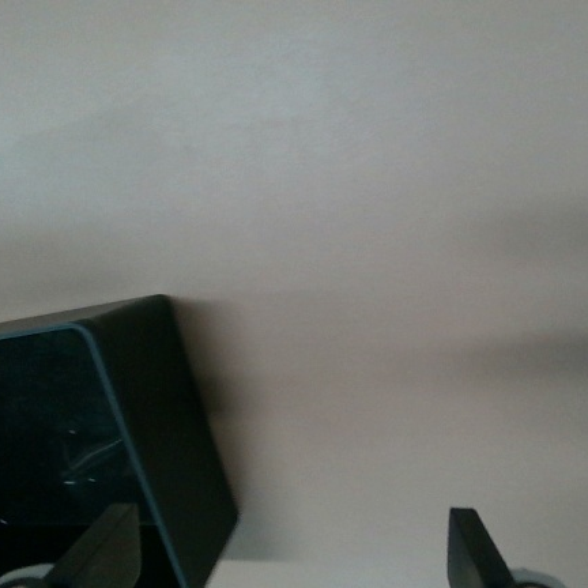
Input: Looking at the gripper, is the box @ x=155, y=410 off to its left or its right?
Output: left
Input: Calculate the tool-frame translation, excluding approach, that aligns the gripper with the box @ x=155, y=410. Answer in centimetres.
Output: 11.4 to the left and 2.3 down
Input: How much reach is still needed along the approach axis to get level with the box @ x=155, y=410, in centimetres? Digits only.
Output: 21.0
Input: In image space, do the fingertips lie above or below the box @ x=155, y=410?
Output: below
